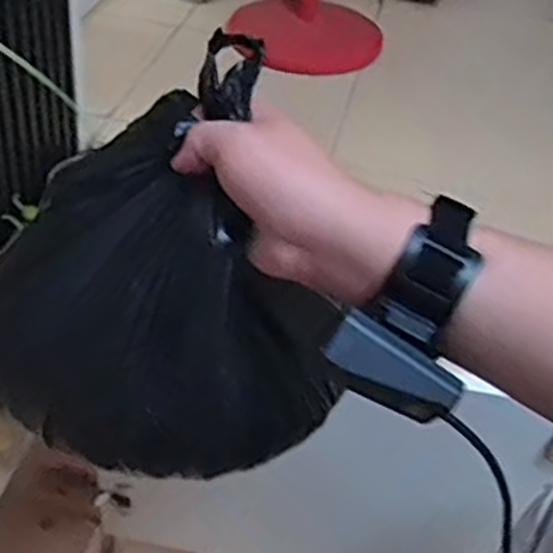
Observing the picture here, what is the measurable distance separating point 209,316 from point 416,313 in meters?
0.12

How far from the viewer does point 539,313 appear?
14.86 inches

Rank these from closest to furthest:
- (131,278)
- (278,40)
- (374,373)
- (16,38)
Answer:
(374,373)
(131,278)
(16,38)
(278,40)

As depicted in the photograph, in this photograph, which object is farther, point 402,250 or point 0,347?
point 0,347

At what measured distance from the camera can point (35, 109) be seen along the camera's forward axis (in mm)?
1449

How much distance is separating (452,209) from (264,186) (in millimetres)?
94

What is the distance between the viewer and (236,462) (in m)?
0.51

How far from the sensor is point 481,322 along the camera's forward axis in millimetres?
390

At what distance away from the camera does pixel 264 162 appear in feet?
1.33

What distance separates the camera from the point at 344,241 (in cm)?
39.9

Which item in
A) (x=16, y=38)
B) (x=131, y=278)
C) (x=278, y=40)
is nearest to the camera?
(x=131, y=278)

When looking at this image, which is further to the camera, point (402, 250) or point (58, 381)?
point (58, 381)

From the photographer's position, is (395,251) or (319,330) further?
(319,330)

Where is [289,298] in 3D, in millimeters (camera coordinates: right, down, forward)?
(8, 13, 463)

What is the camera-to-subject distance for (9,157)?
1.38 meters

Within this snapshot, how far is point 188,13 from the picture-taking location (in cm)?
259.4

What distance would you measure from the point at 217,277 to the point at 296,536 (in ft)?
2.20

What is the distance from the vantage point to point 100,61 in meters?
2.39

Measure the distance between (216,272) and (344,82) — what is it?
6.385 feet

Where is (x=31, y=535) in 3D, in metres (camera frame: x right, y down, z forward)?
(-0.293, 0.309, 0.959)

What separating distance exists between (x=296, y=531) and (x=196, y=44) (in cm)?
190.7

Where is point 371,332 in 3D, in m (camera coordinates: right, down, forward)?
(0.045, 0.026, 0.384)

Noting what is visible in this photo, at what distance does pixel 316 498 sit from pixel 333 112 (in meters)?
1.49
